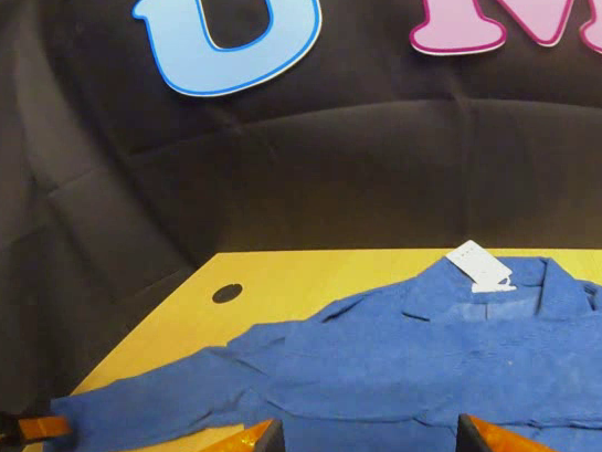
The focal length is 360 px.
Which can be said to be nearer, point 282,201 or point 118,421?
point 118,421

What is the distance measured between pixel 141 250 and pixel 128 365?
1.128 ft

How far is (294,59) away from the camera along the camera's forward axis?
1.479 feet

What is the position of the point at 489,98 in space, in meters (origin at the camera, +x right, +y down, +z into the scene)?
(0.227, -0.196, 0.380)

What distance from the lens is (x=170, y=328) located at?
53.9 centimetres

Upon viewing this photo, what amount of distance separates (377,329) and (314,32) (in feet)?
1.475

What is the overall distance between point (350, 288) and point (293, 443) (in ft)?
0.907

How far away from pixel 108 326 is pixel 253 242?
0.460 meters

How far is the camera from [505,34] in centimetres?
32.2

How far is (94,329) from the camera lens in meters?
0.749

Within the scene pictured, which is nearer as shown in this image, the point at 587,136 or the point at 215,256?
the point at 587,136

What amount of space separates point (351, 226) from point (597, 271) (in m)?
0.396

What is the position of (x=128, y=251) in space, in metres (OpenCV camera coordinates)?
(-0.394, 0.048, 0.738)

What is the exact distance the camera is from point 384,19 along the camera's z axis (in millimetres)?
378

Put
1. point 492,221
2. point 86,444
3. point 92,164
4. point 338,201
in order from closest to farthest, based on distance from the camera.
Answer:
1. point 86,444
2. point 492,221
3. point 338,201
4. point 92,164

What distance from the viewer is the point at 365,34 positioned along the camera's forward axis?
40.2cm

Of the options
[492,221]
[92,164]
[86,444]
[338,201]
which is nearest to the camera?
[86,444]

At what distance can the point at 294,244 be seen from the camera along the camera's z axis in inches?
26.24

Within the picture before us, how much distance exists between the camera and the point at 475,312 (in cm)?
36.3

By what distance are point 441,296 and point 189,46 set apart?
22.52 inches

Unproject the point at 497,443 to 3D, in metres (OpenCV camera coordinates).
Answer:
(0.069, 0.087, 0.089)

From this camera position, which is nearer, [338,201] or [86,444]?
[86,444]

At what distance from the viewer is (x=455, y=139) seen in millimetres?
432
